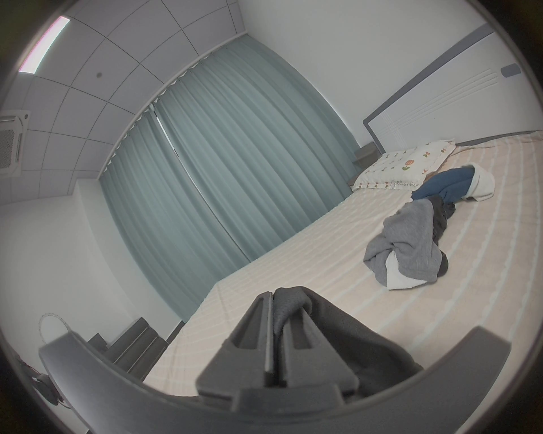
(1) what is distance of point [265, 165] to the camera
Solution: Maybe 141.0 cm.
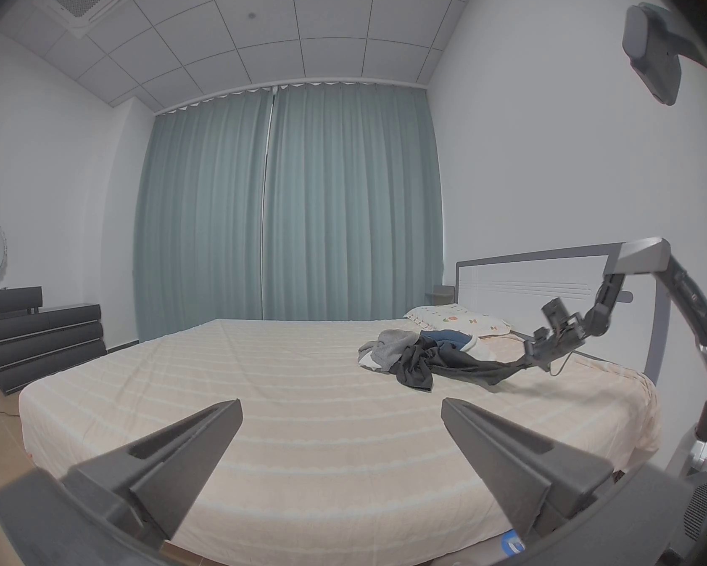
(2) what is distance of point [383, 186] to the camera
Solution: Maybe 196.2 cm.
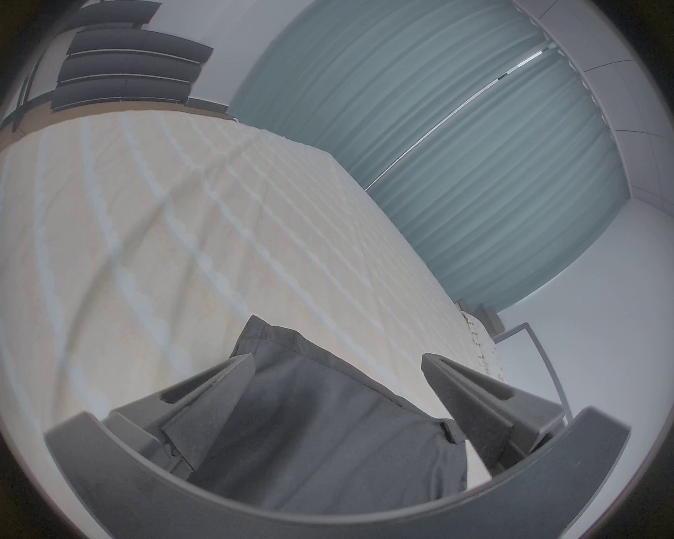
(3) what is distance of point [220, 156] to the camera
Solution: Maybe 26.8 cm.
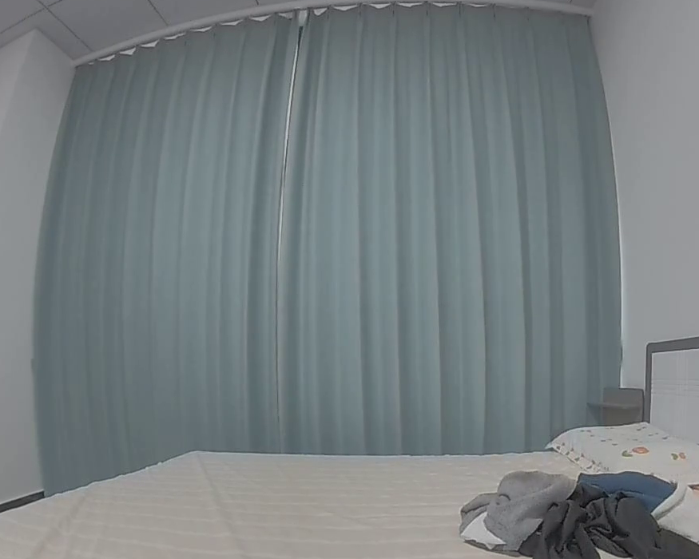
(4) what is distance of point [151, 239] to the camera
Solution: Maybe 227.3 cm.
